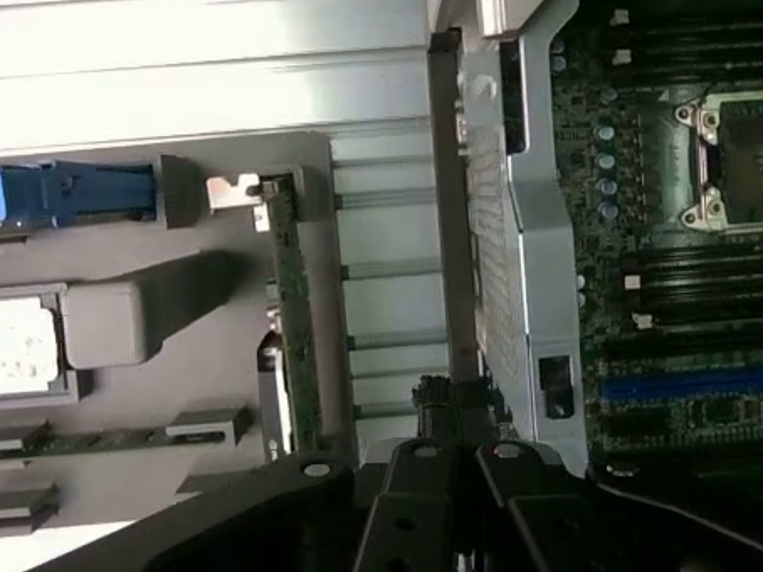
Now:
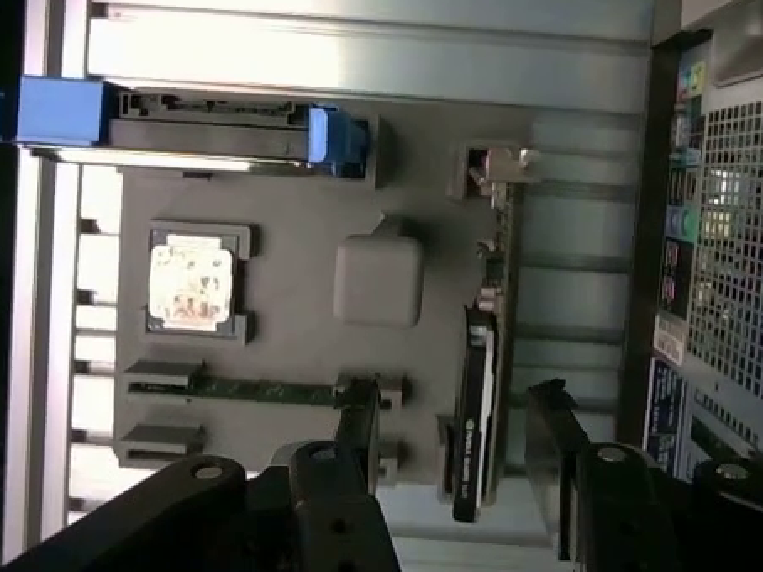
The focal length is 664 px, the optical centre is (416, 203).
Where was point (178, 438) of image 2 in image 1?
[24, 501]
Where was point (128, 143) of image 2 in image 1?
out of view
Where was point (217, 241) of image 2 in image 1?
[36, 301]
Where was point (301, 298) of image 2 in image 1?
hidden
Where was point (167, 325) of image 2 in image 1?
out of view
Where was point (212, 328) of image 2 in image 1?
[44, 388]
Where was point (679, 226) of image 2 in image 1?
[472, 219]
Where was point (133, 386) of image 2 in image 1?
out of view
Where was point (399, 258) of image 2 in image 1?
[116, 298]
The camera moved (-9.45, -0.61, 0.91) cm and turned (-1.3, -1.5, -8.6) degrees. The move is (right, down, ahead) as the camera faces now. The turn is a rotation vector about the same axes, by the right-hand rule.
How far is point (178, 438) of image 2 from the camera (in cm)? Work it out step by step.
In image 1: (24, 501)
Lens distortion: small
Without the rotation = (24, 501) rotated by (1.3, 1.5, 8.6) degrees = (13, 420)
Disparity in x = 13 - 178 = -165 px
Pixels from centre = 13 - 416 = -403 px
Depth = (focal length · move right - pixels from centre · move ahead) / disparity = (664 · (-9.45) - (-403) · 0.91) / (-165) = (-6274.8 - (-366.73)) / (-165) = -5908.07 / (-165) = 35.8 cm
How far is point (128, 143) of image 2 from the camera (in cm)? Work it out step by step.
In image 1: out of view, so can't triangulate
Depth ≈ 21.0 cm
